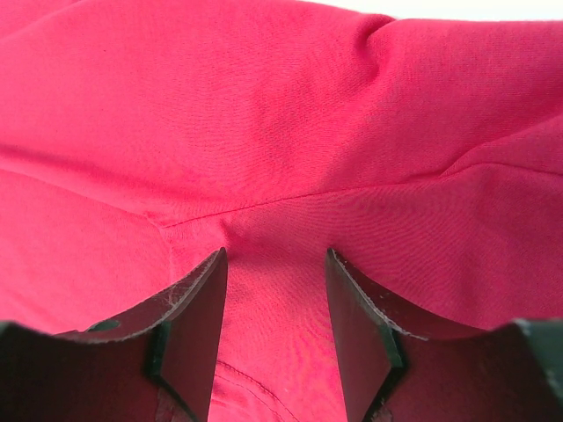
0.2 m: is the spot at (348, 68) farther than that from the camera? No
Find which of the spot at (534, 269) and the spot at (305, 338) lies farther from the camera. The spot at (305, 338)
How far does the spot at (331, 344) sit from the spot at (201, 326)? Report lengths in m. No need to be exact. ~0.08 m
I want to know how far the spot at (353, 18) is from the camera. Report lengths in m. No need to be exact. ~0.13 m
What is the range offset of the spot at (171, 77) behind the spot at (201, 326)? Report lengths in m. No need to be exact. ~0.06 m
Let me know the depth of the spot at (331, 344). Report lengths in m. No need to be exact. ~0.16 m
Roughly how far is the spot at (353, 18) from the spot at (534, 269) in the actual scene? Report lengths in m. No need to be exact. ~0.11 m
